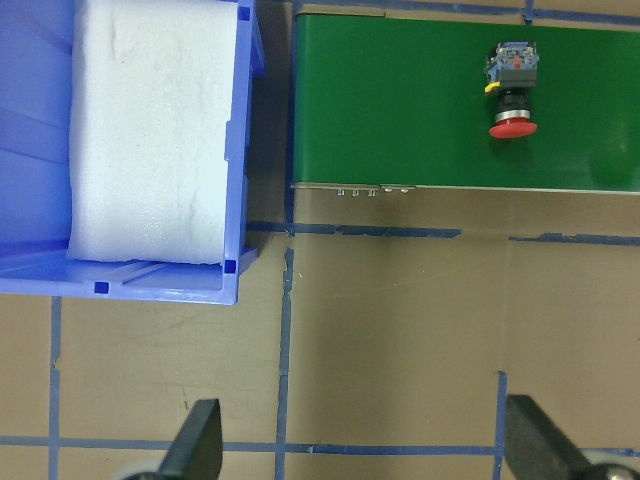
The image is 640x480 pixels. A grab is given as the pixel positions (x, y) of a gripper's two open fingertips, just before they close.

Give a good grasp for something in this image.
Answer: [[466, 87], [545, 86]]

